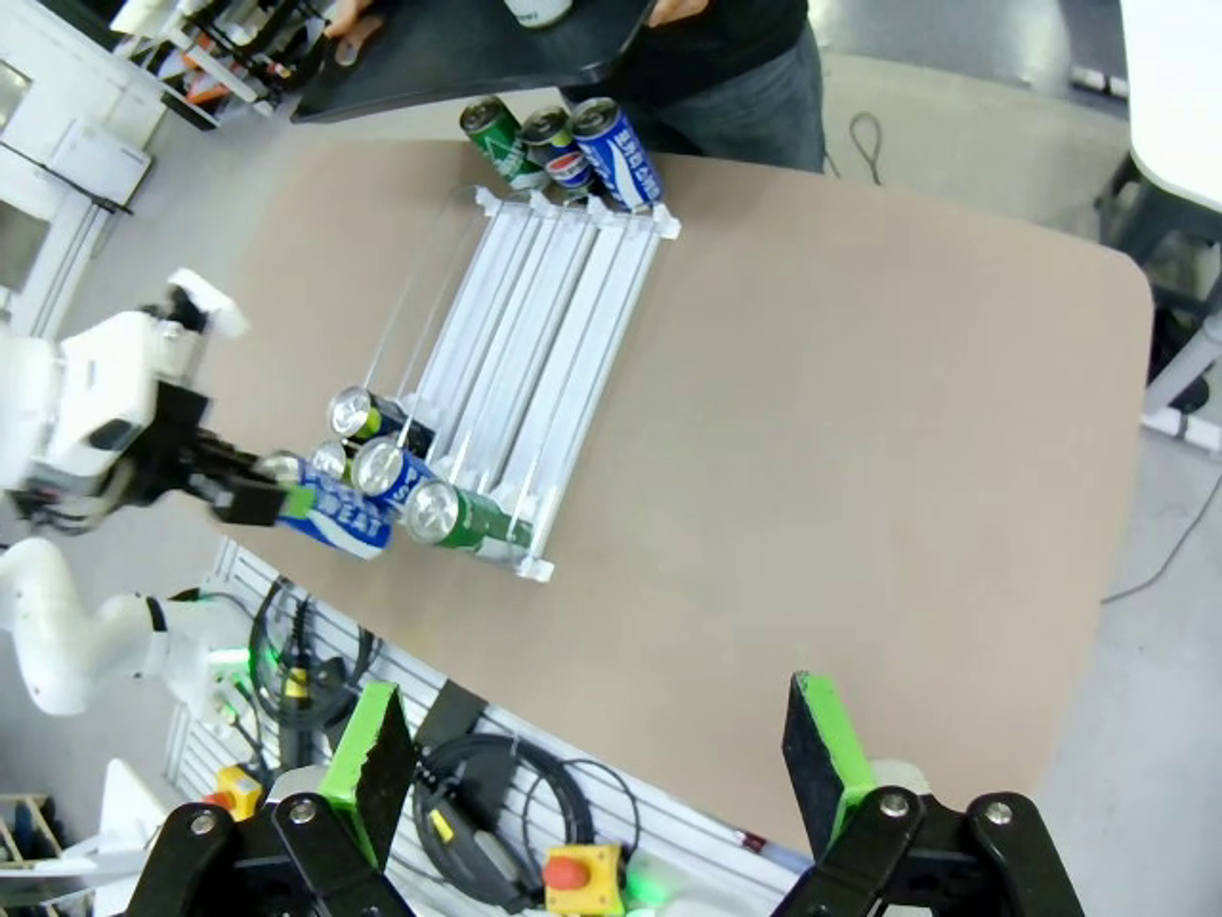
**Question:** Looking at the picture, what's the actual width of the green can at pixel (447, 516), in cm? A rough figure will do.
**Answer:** 4 centimeters, roughly.

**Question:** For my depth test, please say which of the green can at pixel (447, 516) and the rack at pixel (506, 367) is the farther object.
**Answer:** The rack, I'd say.

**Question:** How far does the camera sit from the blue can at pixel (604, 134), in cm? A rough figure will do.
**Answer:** The depth is 59 centimeters.

